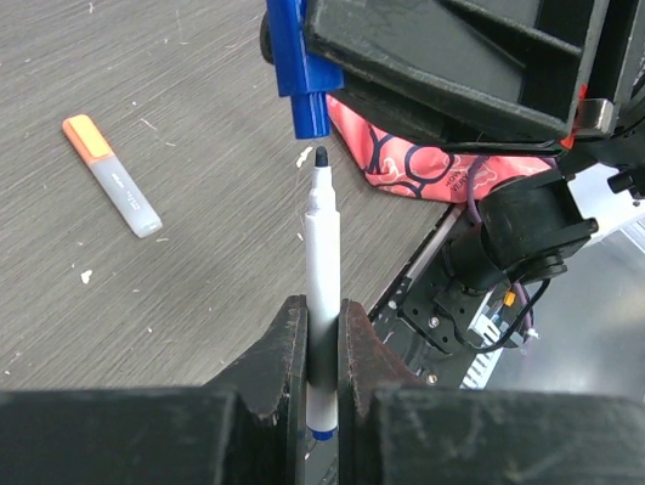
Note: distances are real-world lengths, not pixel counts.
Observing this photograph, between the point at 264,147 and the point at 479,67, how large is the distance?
361 millimetres

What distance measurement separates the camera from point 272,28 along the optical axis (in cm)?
11.0

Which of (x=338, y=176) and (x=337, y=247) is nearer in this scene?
(x=337, y=247)

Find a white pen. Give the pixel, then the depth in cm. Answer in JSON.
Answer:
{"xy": [323, 260], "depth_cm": 12.4}

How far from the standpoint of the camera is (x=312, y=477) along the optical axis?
36.6cm

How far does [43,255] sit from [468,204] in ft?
1.361

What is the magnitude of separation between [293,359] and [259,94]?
0.442 meters

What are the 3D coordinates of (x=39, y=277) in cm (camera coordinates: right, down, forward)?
(-20.8, 2.6, 34.8)

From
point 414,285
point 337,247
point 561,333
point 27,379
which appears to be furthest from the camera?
point 561,333

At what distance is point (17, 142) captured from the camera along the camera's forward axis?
0.382 metres

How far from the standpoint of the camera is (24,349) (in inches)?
12.84

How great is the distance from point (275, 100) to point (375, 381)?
45.9cm

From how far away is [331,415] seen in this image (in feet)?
0.447

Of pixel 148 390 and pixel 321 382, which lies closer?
pixel 148 390

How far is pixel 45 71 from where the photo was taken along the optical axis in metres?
0.416

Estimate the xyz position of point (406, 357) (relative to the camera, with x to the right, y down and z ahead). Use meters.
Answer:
(0.079, 0.108, 0.442)

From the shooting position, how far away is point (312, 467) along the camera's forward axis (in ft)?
1.210

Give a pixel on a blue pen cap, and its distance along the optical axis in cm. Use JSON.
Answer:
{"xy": [301, 48], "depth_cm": 10.9}

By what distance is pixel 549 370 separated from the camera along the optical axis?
0.503 metres
